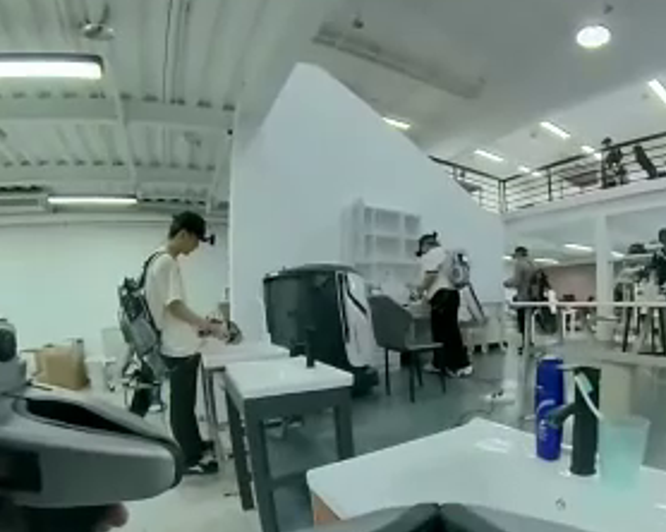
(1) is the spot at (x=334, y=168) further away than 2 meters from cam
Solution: yep
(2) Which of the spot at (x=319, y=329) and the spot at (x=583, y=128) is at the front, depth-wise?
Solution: spot at (x=319, y=329)
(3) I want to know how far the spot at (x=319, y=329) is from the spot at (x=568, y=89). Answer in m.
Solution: 6.2
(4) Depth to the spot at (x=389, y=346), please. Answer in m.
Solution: 2.6
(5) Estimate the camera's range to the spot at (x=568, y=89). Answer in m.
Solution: 5.4
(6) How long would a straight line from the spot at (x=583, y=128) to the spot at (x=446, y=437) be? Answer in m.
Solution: 7.6
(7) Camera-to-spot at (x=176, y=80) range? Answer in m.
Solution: 2.9
